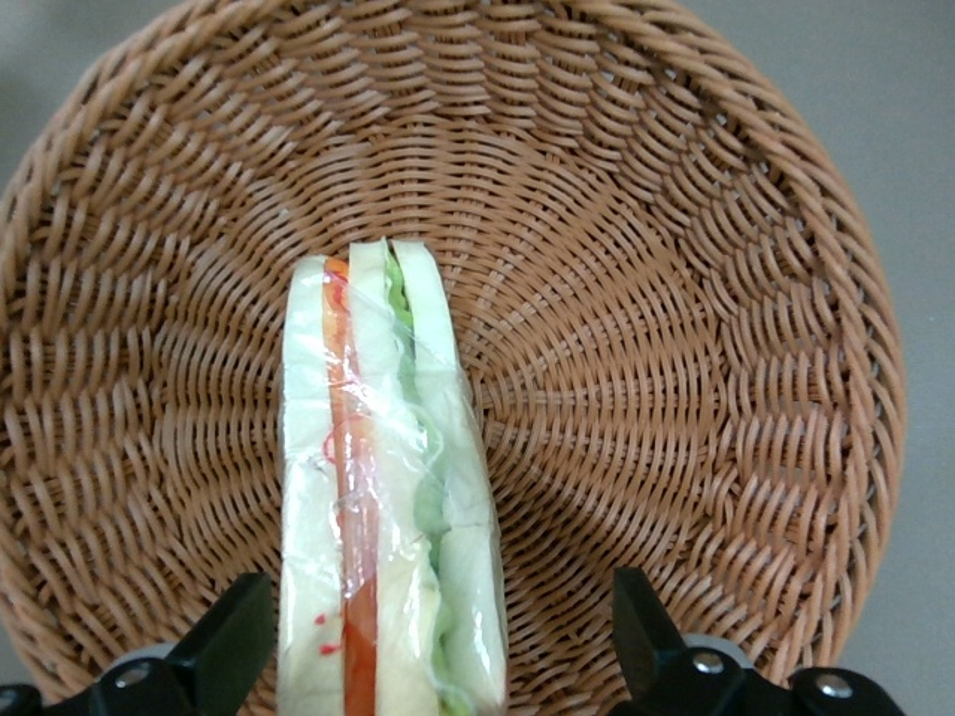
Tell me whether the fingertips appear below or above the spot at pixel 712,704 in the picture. above
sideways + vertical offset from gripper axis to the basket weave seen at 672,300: 8.4 centimetres to the right, 6.7 centimetres up
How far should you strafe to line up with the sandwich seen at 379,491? 1.2 centimetres to the left
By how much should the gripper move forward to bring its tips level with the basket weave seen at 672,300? 6.5 centimetres
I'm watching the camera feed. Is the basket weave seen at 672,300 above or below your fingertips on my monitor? above
